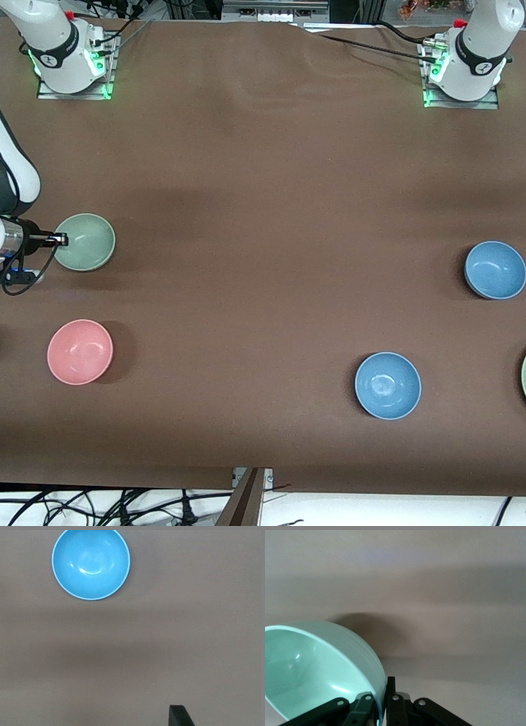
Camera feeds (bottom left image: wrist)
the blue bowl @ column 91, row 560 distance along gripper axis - 39.1 centimetres.
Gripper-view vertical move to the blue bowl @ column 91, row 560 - Up.
